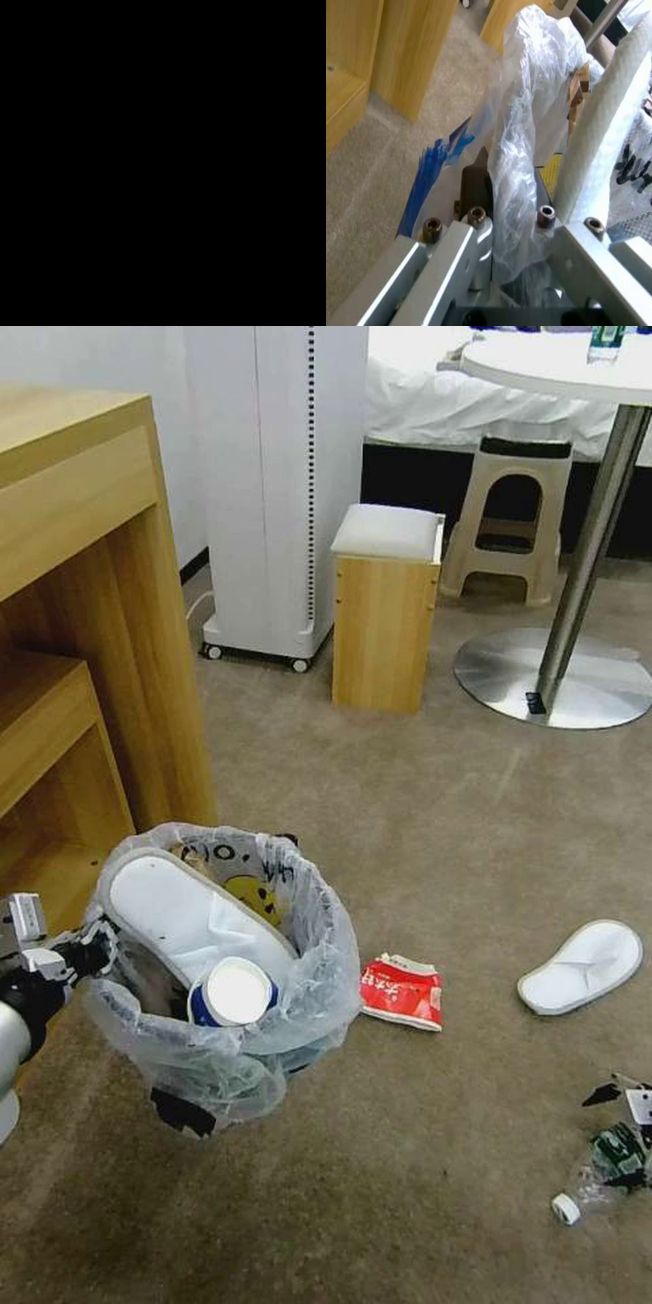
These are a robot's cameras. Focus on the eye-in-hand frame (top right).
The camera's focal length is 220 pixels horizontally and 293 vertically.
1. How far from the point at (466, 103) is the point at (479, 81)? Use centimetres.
16.9 cm.
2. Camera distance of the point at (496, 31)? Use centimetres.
114.4 cm.
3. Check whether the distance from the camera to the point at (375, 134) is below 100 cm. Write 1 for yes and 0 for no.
1
